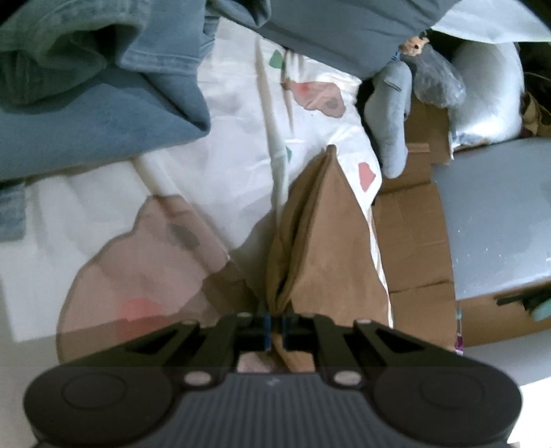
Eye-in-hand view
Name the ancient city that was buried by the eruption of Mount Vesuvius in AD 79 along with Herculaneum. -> Pompeii
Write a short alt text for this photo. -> A black gripper reaches toward a folded brown cloth on a patterned white sheet, with blue-grey fabric nearby.
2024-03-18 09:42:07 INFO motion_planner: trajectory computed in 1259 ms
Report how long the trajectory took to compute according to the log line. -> The trajectory took 1259 ms to compute.
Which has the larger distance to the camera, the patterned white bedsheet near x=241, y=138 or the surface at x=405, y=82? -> the surface at x=405, y=82
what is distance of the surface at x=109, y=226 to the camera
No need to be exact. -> 5 inches
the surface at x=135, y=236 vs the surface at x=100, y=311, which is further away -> the surface at x=135, y=236
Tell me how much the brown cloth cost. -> I can't tell what the brown cloth cost from a photo.
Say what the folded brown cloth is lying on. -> A white sheet with a printed pattern
